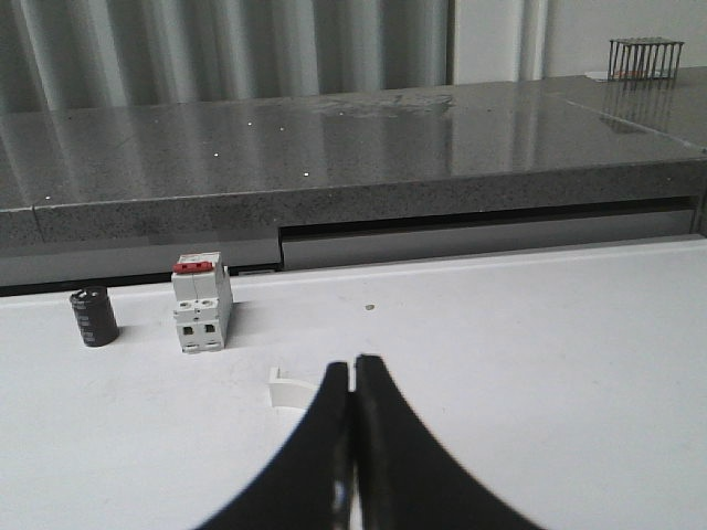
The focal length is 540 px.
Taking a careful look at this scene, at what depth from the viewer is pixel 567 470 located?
333mm

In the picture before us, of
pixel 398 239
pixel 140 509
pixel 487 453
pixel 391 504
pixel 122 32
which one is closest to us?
pixel 391 504

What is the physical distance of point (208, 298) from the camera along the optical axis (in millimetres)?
458

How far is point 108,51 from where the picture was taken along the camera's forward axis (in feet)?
3.232

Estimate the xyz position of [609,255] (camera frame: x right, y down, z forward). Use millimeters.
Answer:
(278, 4, 587)

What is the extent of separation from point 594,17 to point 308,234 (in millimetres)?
842

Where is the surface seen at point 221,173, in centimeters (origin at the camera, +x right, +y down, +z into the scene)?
(-14.3, -8.7, 60.6)

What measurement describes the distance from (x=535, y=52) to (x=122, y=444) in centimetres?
102.9

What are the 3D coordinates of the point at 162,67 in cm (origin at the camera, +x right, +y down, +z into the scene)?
(-34.9, -34.5, 102.4)

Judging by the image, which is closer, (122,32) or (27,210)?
(27,210)

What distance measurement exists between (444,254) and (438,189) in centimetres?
8.4

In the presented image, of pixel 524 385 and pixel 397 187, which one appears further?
pixel 397 187

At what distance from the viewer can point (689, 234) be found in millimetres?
622

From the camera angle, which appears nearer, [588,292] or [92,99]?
[588,292]

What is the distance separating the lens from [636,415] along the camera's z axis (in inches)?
14.62

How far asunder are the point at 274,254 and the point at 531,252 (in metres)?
0.282

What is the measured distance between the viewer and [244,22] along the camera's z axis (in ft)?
3.233

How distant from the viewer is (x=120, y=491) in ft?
1.106

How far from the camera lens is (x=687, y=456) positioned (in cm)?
33.7

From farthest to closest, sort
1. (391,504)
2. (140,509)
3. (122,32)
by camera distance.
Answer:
(122,32), (140,509), (391,504)

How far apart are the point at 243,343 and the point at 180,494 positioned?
6.15 inches

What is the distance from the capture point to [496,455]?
347 mm

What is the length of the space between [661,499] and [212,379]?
12.30 inches
